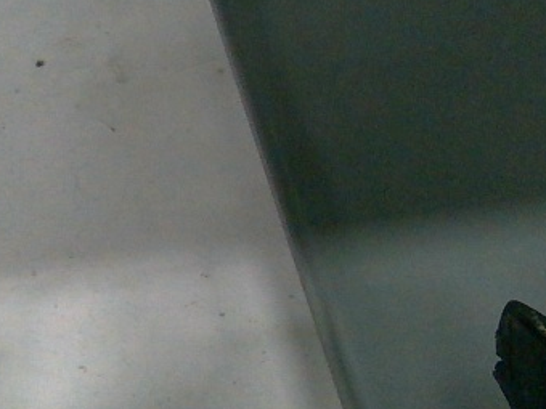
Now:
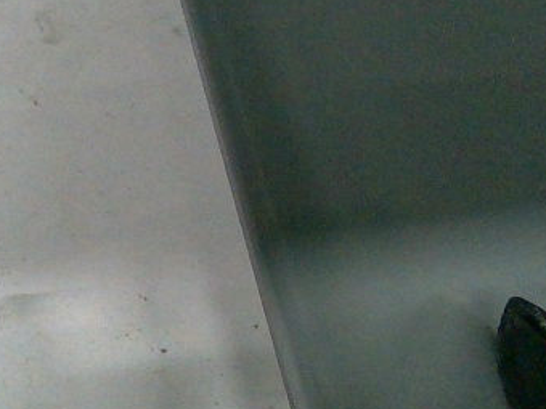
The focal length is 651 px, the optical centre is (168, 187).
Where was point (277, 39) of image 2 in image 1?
[301, 75]
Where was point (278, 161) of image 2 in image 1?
[305, 170]
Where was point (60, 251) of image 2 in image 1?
[139, 241]
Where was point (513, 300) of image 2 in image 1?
on the gripper
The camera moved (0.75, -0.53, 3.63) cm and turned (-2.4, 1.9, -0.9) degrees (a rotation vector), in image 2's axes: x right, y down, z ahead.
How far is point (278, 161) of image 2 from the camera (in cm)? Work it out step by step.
In image 1: (305, 170)
Lens distortion: small
Without the rotation = (305, 170) rotated by (2.4, -1.9, 0.9) degrees = (283, 145)
Parallax in y = 145 - 161 = -16 px
Pixels from centre = 145 - 187 = -42 px
Depth = (focal length * move down - pixels from centre * move ahead) / parallax = (651 * (-0.53) - (-42) * 3.63) / (-16) = (-345.03 - (-152.46)) / (-16) = -192.57 / (-16) = 12.0 cm
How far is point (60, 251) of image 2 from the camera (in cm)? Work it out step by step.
In image 1: (139, 241)
Lens distortion: small
Without the rotation = (139, 241) rotated by (2.4, -1.9, 0.9) degrees = (117, 213)
Parallax in x = 117 - 60 = 57 px
Pixels from centre = 117 - 168 = -51 px
Depth = (focal length * move right - pixels from centre * move ahead) / parallax = (651 * 0.75 - (-51) * 3.63) / 57 = (488.25 - (-185.13)) / 57 = 673.38 / 57 = 11.8 cm
